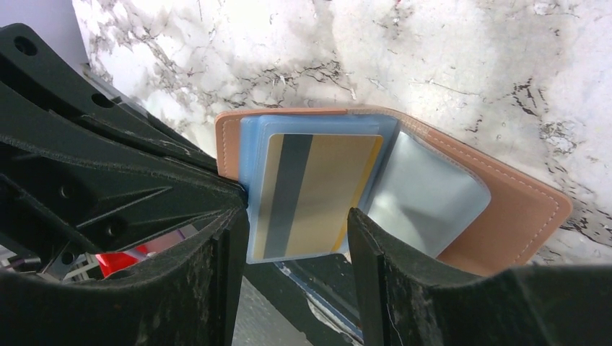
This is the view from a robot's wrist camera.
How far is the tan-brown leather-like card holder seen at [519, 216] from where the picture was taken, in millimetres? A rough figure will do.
120 millimeters
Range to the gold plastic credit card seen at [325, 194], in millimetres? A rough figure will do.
157 millimeters
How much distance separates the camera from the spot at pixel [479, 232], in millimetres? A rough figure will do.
133 millimeters
